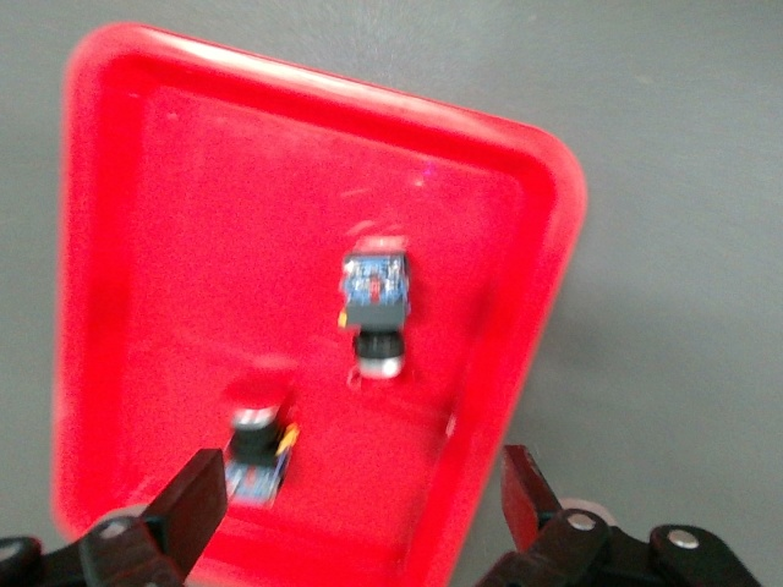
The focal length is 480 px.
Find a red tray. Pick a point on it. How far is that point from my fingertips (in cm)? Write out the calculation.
Where the fingertips would meet: pixel (365, 477), depth ≈ 16.4 cm
Red tray: pixel (514, 232), depth ≈ 25.7 cm
Ahead = object depth - fingertip depth = 25.7 - 16.4 = 9.3 cm
Right of the fingertips ≈ 7.5 cm
Down from the fingertips ≈ -9.8 cm
Straight-line distance = sqrt(ahead^2 + right^2 + down^2) = sqrt(9.3^2 + 7.5^2 + (-9.8)^2) = 15.5 cm
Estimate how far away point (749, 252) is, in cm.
25.3
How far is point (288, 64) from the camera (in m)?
0.244
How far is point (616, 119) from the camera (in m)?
0.239
